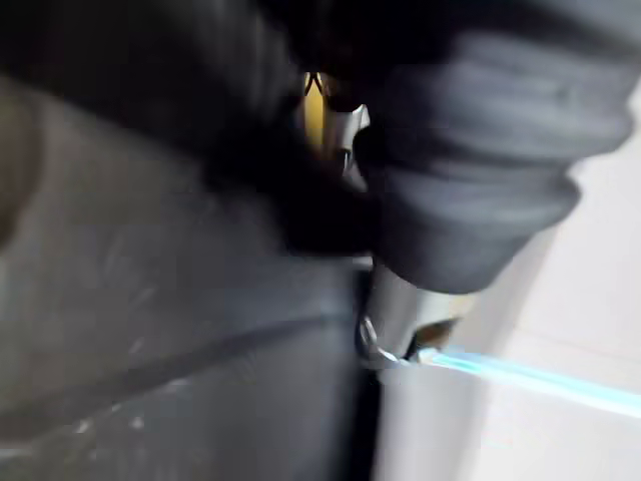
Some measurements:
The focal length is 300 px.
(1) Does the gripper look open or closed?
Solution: It's too blurry and close up to tell whether the gripper is open or closed.
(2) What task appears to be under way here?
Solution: Possibly handling a thin cord; it's unclear
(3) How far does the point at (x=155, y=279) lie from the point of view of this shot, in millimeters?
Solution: The point at (x=155, y=279) sits about 115 mm away.
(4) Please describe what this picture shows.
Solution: A blurry close-up shows a dark ribbed part with a silver tip, a bright light-blue strip running to the right, a dark grey surface on the left and a white area on the right.
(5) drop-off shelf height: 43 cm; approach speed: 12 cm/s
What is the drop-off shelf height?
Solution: 43 cm
